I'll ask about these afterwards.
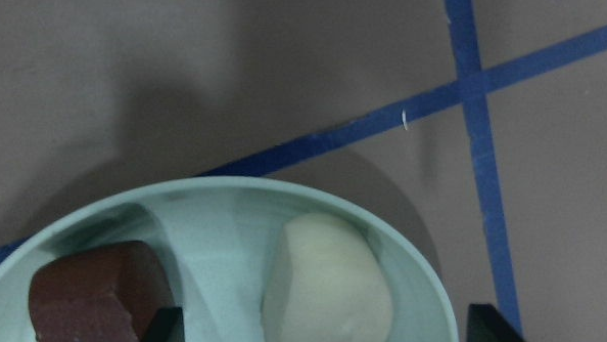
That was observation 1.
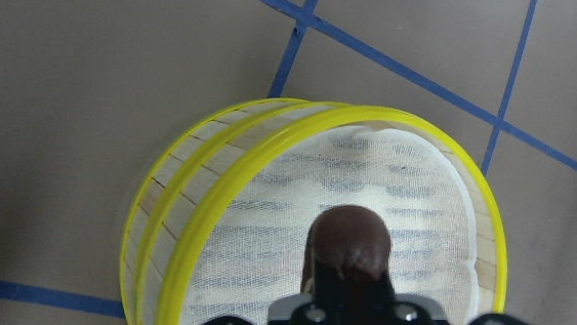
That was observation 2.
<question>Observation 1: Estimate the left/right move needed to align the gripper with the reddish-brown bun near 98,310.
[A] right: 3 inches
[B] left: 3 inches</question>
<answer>[B]</answer>
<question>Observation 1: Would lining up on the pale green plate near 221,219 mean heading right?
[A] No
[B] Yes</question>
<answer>[A]</answer>
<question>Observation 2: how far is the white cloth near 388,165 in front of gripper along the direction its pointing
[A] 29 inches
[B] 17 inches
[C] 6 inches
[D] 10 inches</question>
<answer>[C]</answer>
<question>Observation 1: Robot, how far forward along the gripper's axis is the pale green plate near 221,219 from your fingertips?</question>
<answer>1 inch.</answer>
